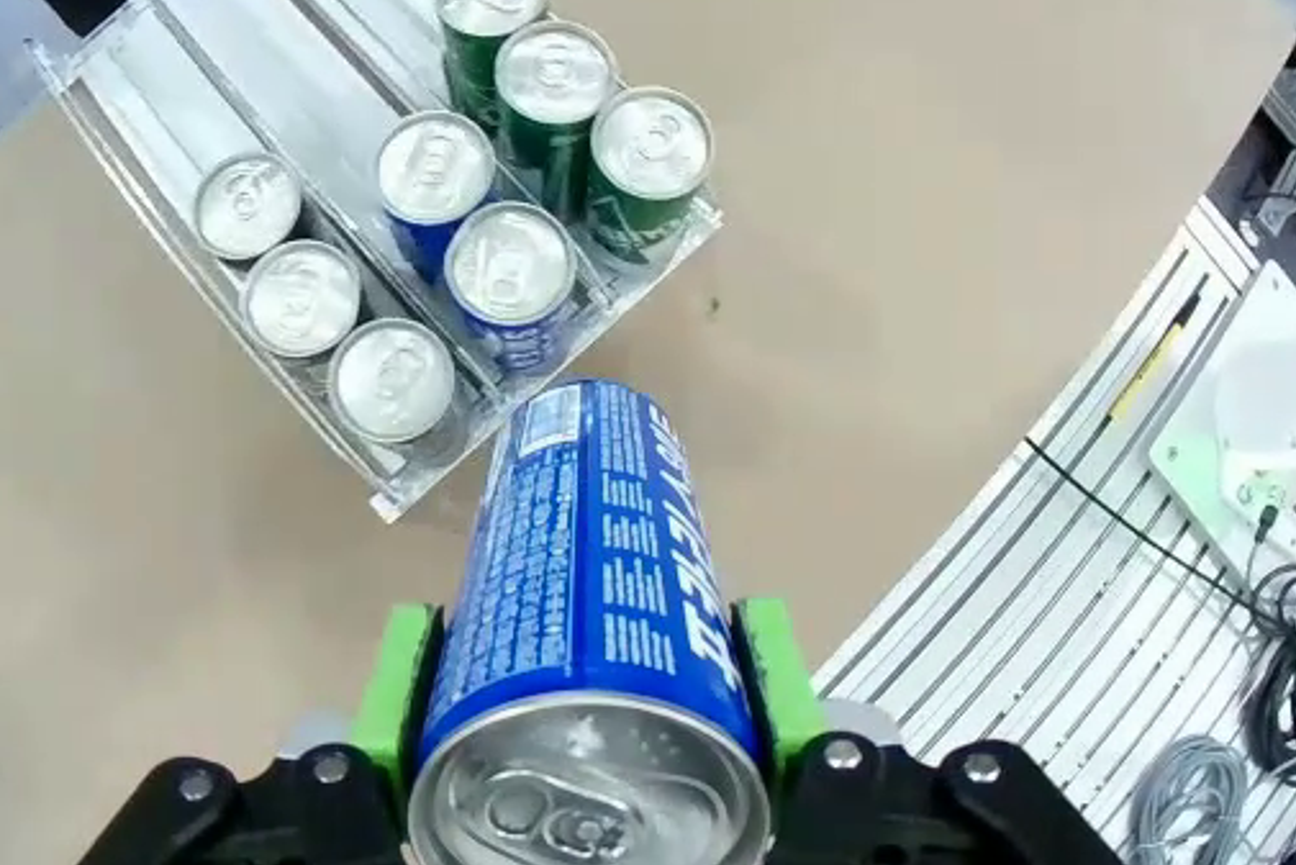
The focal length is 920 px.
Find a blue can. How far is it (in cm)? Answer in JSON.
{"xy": [437, 160], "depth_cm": 37.6}
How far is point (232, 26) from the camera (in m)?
0.53
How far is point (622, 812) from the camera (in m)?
0.11
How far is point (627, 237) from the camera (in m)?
0.43
